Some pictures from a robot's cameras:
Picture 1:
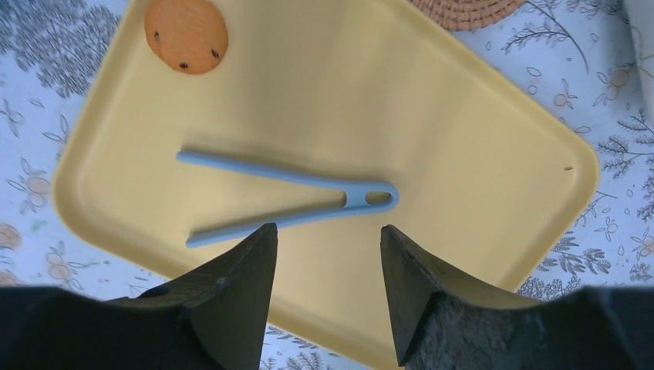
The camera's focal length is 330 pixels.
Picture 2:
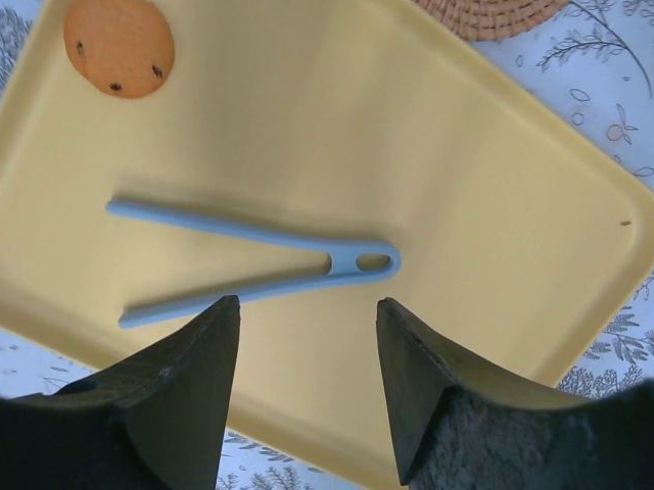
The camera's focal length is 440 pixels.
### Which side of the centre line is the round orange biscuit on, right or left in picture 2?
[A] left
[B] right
[A] left

